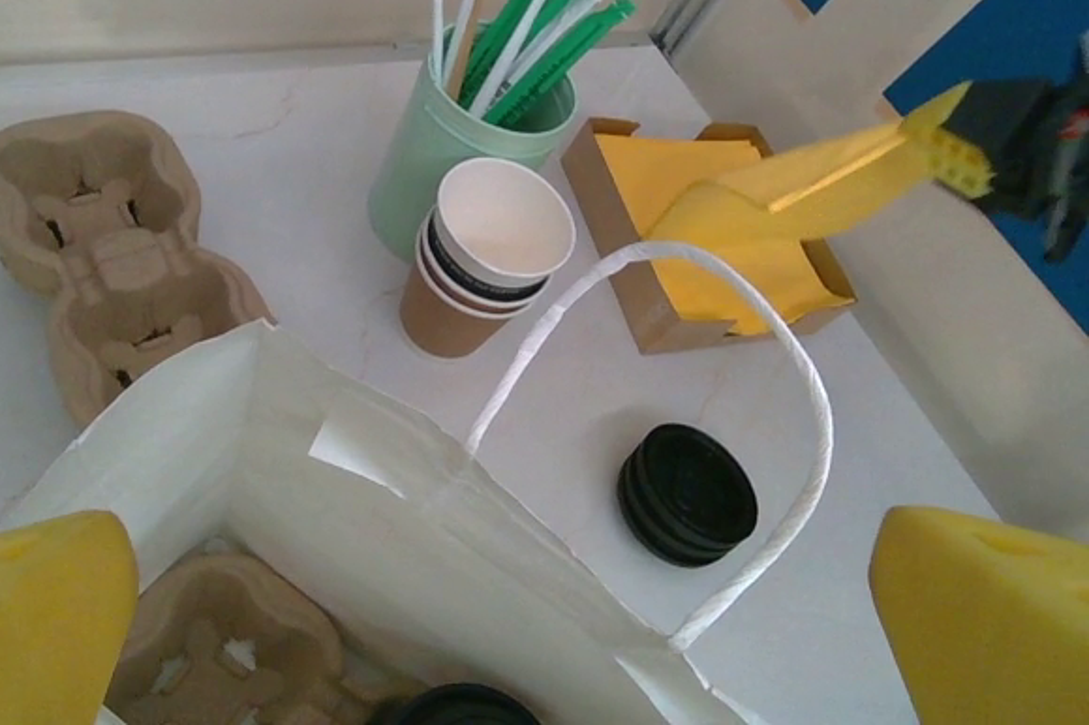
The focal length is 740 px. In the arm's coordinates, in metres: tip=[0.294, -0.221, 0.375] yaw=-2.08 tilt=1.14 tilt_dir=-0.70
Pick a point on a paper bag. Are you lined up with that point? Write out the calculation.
Paper bag: pixel (357, 481)
Going straight down, the gripper lands: below the picture
Error right in the picture ≈ 0.010 m
Error up in the picture ≈ 0.068 m
Picture right, in the arm's axes = (cos(yaw), sin(yaw)) = (cos(-2.08), sin(-2.08)) = (-0.487, -0.873)
Picture up, in the arm's axes = (-sin(yaw), cos(yaw)) = (0.873, -0.487)
Move = error right × picture right + error up × picture up = 0.010 × (-0.487, -0.873) + 0.068 × (0.873, -0.487) = (0.054, -0.042) m
Goal = tip + move = (0.294, -0.221) + (0.054, -0.042) = (0.348, -0.263) m
Distance to move = √(0.054² + (-0.042)²) = 0.068 m
Lined up (within 0.02 m)? 0.068 ≥ 0.02, so no
